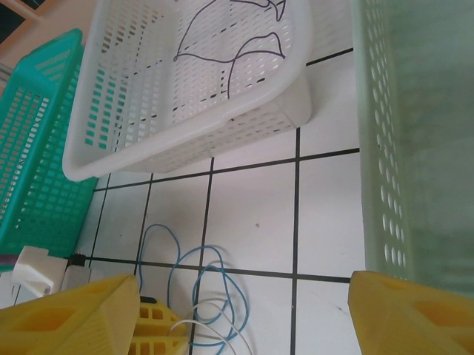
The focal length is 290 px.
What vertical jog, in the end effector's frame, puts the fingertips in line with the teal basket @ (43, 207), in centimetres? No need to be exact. The gripper's vertical error to the teal basket @ (43, 207), expressed in its own frame, is 12 centimetres down.
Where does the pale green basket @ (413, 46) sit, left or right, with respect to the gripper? It's right for the pale green basket @ (413, 46).
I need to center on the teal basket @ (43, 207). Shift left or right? For the teal basket @ (43, 207), it's left.
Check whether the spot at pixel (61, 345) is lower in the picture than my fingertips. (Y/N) Y.
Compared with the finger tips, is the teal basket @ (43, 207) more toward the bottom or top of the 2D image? The teal basket @ (43, 207) is closer to the top edge than the finger tips.
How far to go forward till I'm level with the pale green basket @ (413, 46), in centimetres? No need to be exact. Roughly 18 centimetres.
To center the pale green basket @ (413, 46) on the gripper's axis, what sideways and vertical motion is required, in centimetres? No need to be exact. It's 14 centimetres to the right and 7 centimetres up in the gripper's frame.
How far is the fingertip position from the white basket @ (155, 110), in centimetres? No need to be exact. About 35 centimetres from the white basket @ (155, 110).
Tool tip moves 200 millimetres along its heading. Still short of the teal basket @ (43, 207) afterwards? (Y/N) Y
